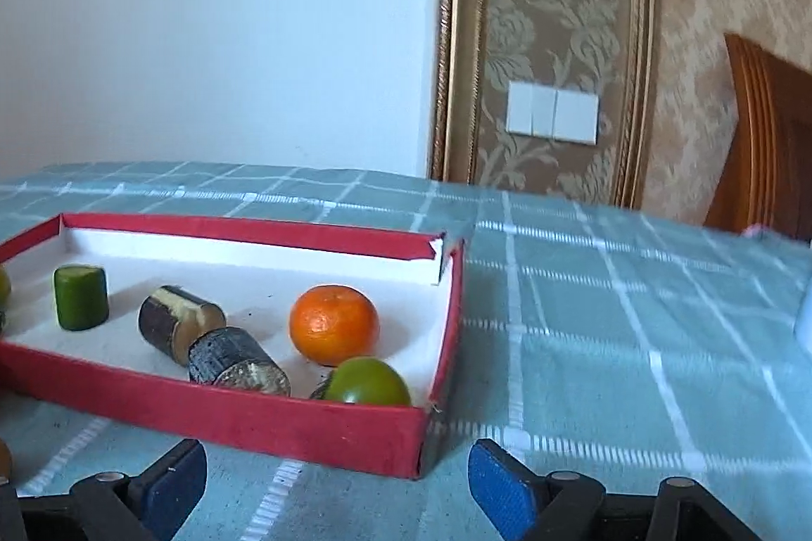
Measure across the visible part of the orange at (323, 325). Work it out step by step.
True size ≈ 4.3 cm
Edge pixels: (289, 325), (378, 325)
Apparent size = 378 - 289 = 89 px
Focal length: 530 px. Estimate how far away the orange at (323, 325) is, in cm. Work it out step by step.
Distance = focal length · true size / apparent size = 530 · 4.3 / 89 = 25.6 cm
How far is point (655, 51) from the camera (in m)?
0.752
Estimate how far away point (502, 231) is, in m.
0.472
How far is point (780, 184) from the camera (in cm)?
74.9
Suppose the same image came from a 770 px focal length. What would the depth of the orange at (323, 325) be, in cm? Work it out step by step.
Distance = focal length · true size / apparent size = 770 · 4.3 / 89 = 37.2 cm
